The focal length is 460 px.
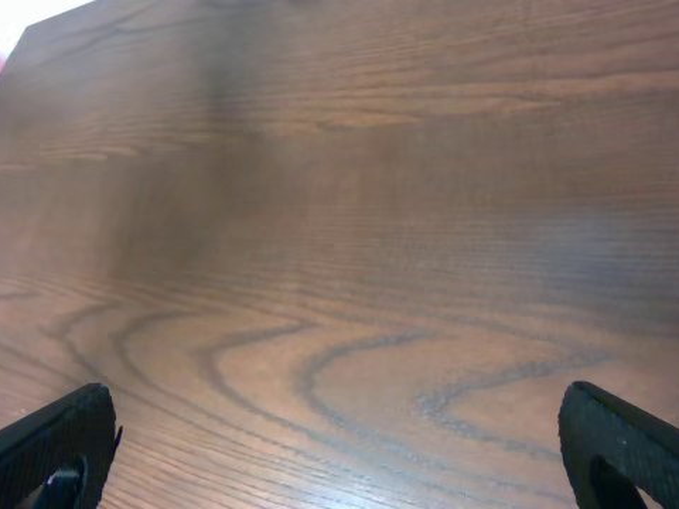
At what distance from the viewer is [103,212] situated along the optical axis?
0.526 meters

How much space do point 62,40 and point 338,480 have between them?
856 millimetres

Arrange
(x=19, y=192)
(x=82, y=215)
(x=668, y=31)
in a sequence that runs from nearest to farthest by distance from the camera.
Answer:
(x=668, y=31) → (x=82, y=215) → (x=19, y=192)

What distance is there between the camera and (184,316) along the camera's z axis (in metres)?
0.411

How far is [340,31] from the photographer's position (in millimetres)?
472

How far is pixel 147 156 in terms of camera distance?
0.532m

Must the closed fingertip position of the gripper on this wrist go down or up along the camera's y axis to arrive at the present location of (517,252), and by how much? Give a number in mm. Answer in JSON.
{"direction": "up", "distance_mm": 36}

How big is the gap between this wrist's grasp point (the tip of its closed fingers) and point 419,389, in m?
0.219

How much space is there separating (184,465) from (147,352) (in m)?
0.111

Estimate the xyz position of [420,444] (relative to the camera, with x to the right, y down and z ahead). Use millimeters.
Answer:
(51, 119, 287)

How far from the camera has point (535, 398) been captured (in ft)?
0.889

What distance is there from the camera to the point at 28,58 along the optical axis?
815 mm

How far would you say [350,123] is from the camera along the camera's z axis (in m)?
0.416

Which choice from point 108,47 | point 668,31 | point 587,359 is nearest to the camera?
point 587,359

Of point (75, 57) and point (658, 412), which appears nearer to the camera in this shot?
point (658, 412)

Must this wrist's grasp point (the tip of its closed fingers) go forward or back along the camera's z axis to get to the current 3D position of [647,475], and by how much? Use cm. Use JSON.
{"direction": "back", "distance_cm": 2.6}

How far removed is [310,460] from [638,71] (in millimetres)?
352

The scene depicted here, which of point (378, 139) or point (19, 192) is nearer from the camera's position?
point (378, 139)

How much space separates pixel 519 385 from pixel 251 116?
36.2cm

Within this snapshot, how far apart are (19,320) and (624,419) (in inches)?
23.83

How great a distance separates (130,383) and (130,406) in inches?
0.80

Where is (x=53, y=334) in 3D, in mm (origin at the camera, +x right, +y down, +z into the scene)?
(-305, 85, 479)

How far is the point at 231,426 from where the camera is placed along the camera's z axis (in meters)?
0.348

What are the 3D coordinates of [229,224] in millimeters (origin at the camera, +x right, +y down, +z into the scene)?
(-104, -29, 432)

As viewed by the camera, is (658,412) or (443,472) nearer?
(658,412)

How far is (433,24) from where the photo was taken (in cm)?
42.1

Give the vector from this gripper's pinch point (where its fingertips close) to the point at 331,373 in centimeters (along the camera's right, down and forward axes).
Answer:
(-0.3, 5.1, 23.5)
